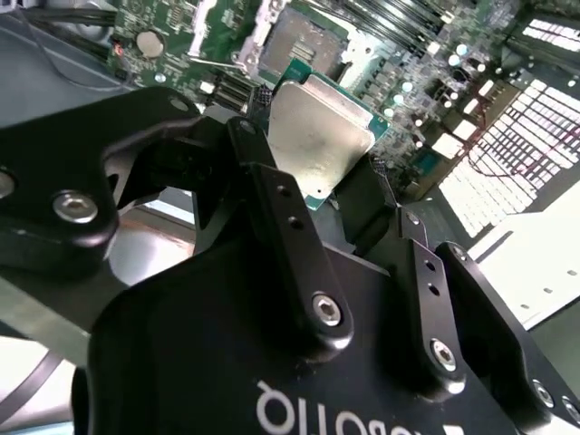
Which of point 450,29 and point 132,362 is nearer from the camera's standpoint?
point 132,362

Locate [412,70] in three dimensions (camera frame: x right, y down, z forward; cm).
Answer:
(10.9, -12.7, 31.1)

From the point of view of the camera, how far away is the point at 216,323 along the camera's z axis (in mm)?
64

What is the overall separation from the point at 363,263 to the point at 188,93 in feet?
0.918

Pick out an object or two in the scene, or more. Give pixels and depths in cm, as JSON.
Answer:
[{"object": "cpu", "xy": [317, 136], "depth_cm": 14.8}]

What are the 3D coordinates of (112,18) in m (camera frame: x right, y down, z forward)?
(-0.142, -0.160, 0.287)

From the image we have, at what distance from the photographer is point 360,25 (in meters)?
0.289

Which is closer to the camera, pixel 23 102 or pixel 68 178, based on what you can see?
pixel 68 178

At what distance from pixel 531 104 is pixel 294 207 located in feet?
0.905

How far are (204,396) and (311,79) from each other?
122mm

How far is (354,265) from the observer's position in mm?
96

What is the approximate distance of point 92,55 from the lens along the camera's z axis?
0.988ft

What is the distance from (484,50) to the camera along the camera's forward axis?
11.84 inches

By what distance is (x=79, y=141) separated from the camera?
76 millimetres

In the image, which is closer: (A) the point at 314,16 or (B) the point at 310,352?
(B) the point at 310,352

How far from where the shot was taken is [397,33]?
293 mm

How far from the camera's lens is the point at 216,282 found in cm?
7.1

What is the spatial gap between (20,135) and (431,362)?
0.094m
